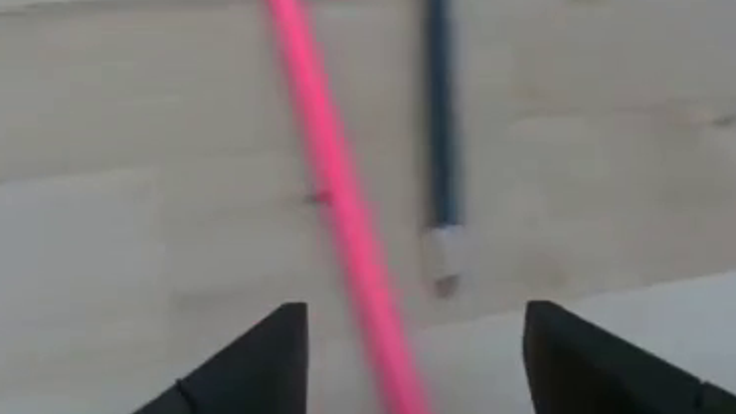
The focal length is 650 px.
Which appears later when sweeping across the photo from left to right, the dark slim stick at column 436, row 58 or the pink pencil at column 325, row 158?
the dark slim stick
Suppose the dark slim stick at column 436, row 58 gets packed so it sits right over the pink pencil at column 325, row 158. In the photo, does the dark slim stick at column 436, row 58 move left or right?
left
